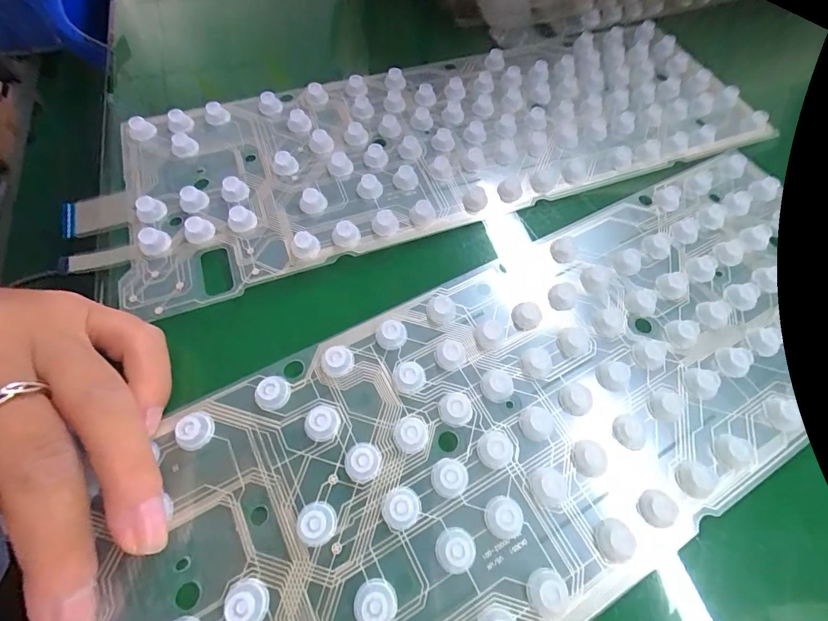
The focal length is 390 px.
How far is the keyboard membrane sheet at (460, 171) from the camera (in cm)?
19.9
